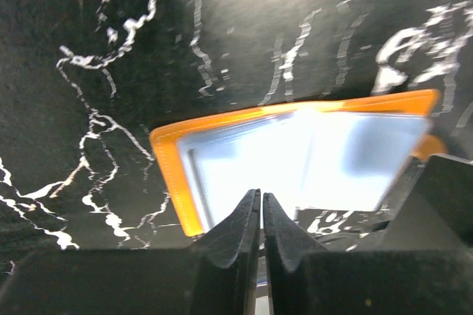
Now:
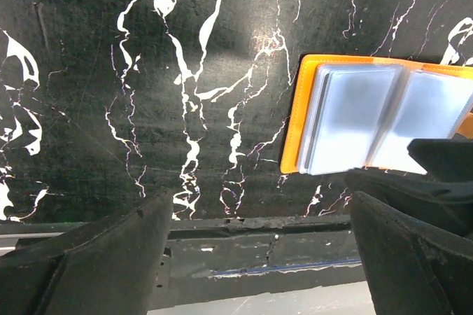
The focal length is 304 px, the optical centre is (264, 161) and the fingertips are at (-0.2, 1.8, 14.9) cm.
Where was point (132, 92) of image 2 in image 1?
out of view
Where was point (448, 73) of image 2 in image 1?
[375, 108]
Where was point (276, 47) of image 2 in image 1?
[104, 128]
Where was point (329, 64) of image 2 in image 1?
[191, 134]
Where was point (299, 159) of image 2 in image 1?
[201, 225]
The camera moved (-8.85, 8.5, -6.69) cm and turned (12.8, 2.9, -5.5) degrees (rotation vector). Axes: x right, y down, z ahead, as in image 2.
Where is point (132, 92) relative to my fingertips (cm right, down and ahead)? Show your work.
Match in image 1: out of view, so can't triangulate
Depth by eye ≈ 19.6 cm
Right of the camera = (x - centre x) × depth / focal length = (132 - 264) × 19.6 / 304 = -8.5 cm
Down from the camera = (y - centre y) × depth / focal length = (92 - 161) × 19.6 / 304 = -4.4 cm
From the fingertips = (right, down, depth) - fingertips = (-8.5, -4.4, 19.6) - (-0.2, 1.8, 14.9) = (-8.3, -6.2, 4.7) cm
If I closed now, would that point be between the fingertips? no
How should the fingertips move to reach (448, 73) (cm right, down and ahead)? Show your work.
Match in image 1: (375, 108)
Lens distortion: small
Without the rotation = (375, 108) rotated by (-12.8, -2.9, 5.5) degrees = (358, 187)
Parallax in y = 187 - 73 = 114 px
Pixels from centre = 187 - 161 = 26 px
Depth = (focal length × move down - pixels from centre × move ahead) / parallax = (304 × 8.5 - 26 × (-6.69)) / 114 = (2584 - (-173.94)) / 114 = 2757.94 / 114 = 24.2 cm
Right of the camera ≈ 14.9 cm
Down from the camera ≈ -7.1 cm
From the fingertips = (right, down, depth) - fingertips = (14.9, -7.1, 24.2) - (-0.2, 1.8, 14.9) = (15.1, -8.9, 9.3) cm
If I closed now, would that point be between the fingertips? no
